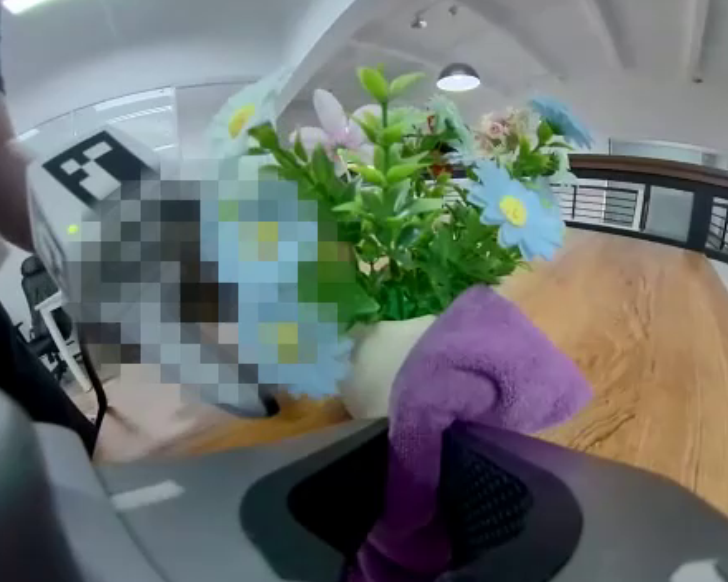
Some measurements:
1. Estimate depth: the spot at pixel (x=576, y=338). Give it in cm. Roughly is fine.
17 centimetres.
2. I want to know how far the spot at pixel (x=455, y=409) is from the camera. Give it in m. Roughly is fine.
0.09 metres.
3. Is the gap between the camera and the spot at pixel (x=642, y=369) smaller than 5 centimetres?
Nope.
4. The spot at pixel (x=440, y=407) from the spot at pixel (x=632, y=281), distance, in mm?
387 millimetres.
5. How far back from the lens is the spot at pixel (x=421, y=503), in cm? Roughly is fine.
9 centimetres.
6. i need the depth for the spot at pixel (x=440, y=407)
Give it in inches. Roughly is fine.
4 inches.
